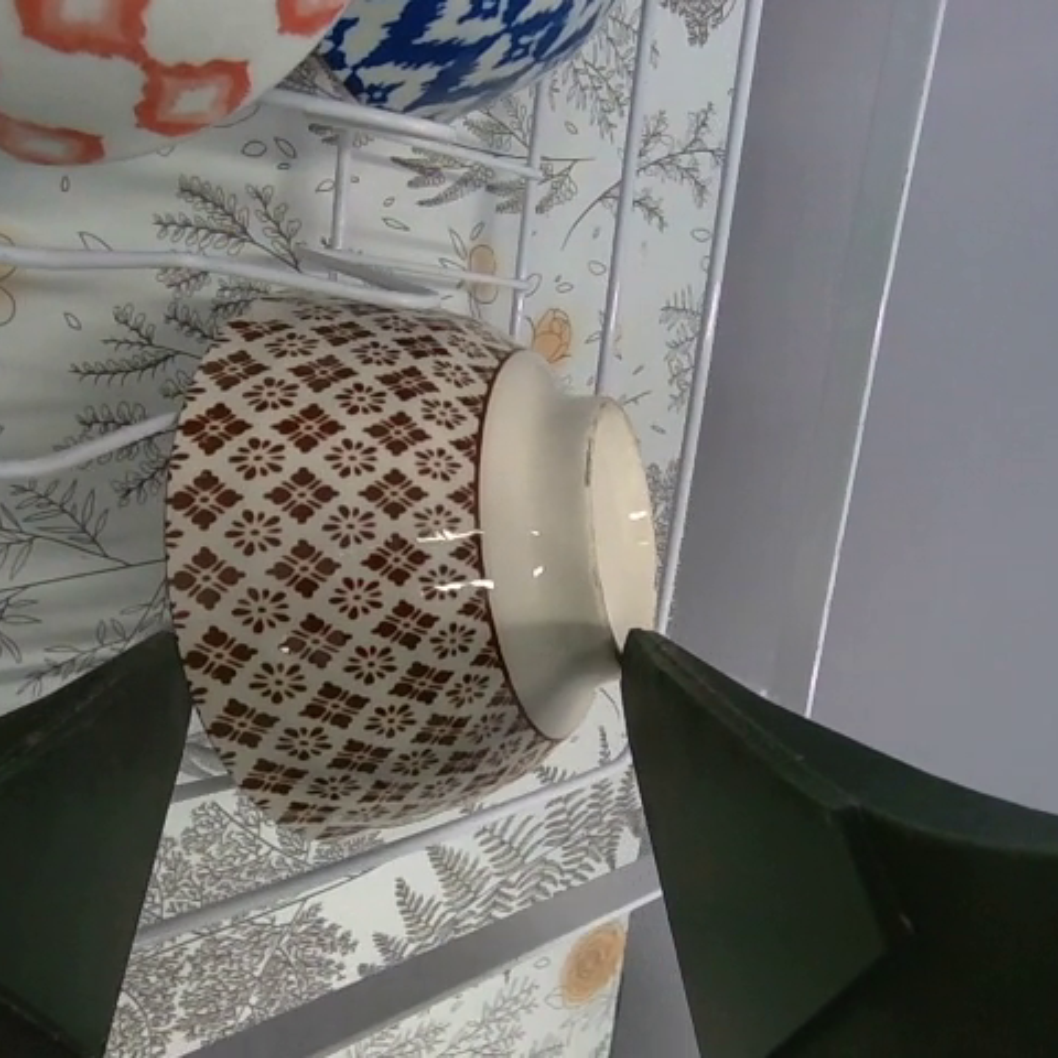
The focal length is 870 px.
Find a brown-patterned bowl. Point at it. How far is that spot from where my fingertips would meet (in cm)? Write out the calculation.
Where the fingertips would meet: pixel (405, 650), depth ~ 14.9 cm
Brown-patterned bowl: pixel (415, 549), depth ~ 13.5 cm
Forward = object depth - fingertip depth = 13.5 - 14.9 = -1.4 cm
Right of the fingertips ~ 0.2 cm
Down from the fingertips ~ -1.7 cm
Total distance = sqrt(forward**2 + right**2 + down**2) = sqrt((-1.4)**2 + 0.2**2 + (-1.7)**2) = 2.2 cm
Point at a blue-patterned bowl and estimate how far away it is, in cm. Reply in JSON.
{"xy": [408, 56], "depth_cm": 14.9}
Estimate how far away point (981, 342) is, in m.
0.292
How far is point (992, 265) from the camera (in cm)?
28.7
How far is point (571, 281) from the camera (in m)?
0.284
